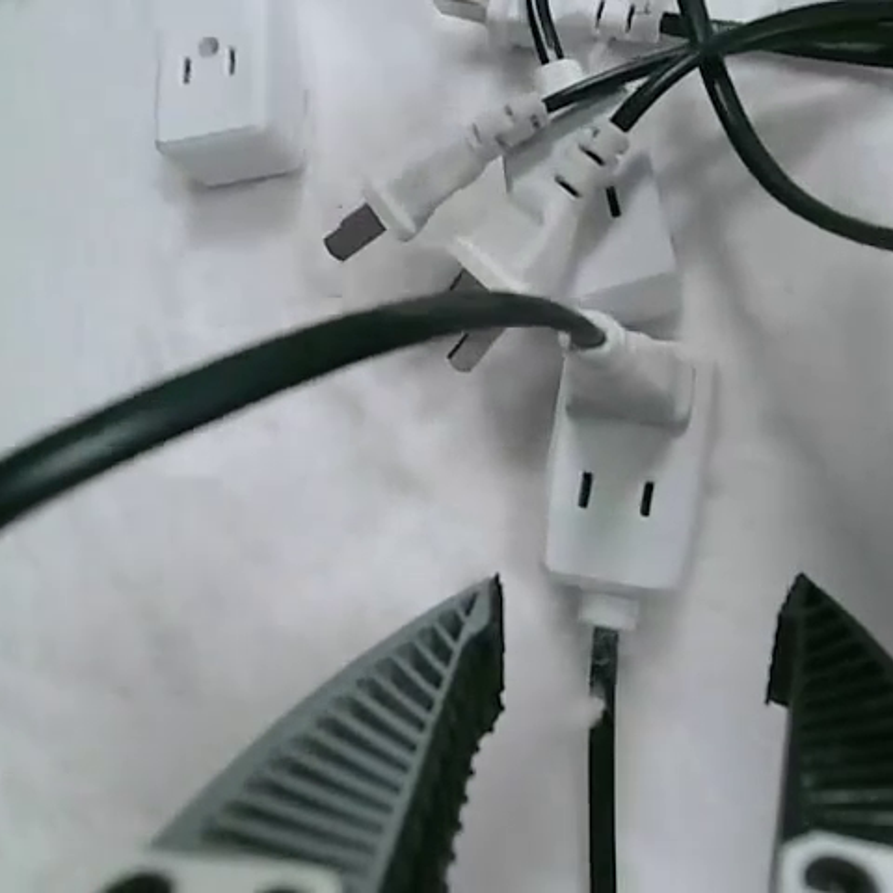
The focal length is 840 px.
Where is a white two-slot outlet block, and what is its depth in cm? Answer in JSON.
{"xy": [629, 492], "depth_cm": 15.2}
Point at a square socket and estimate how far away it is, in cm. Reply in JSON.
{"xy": [231, 84], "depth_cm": 18.5}
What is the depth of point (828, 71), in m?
0.16
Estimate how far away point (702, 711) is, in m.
0.16
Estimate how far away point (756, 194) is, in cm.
16.4
